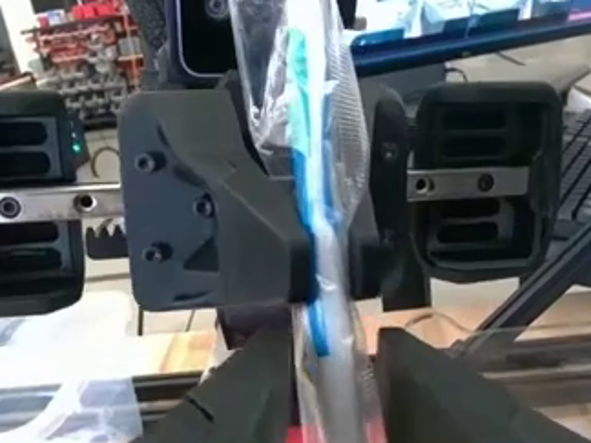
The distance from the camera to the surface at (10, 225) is 171 millimetres.
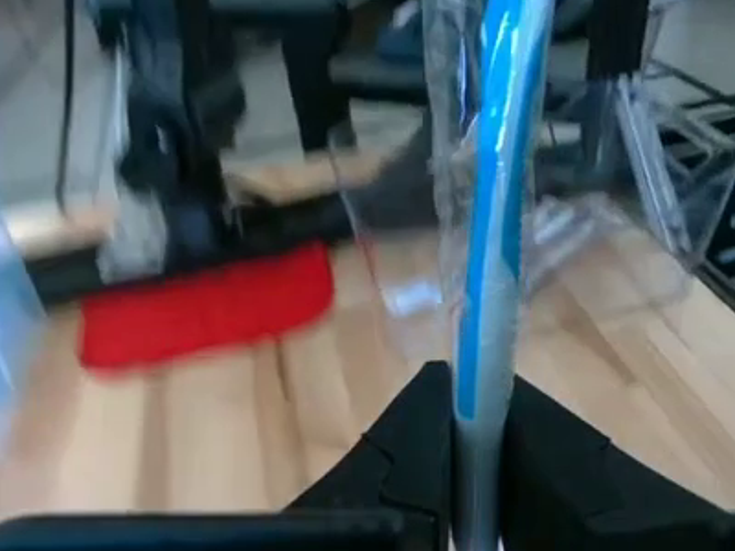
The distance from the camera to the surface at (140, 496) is 342 millimetres.
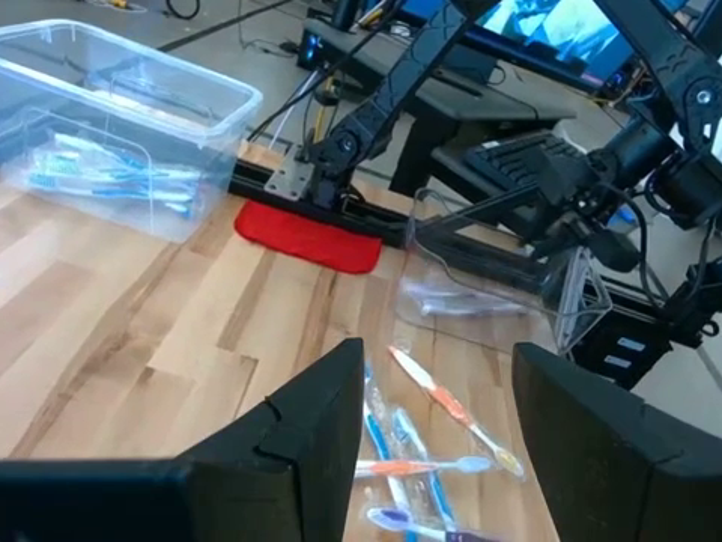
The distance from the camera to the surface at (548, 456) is 85 millimetres.
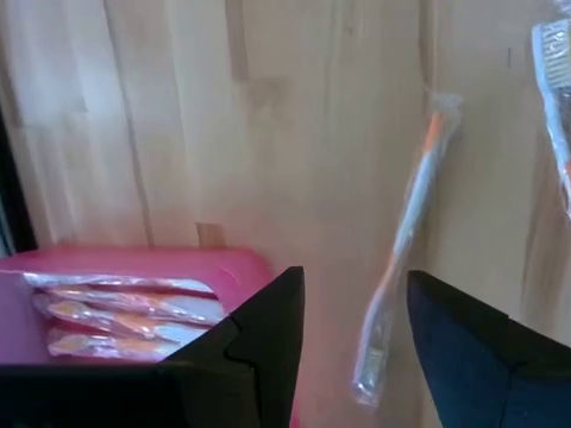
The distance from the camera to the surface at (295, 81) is 233 millimetres.
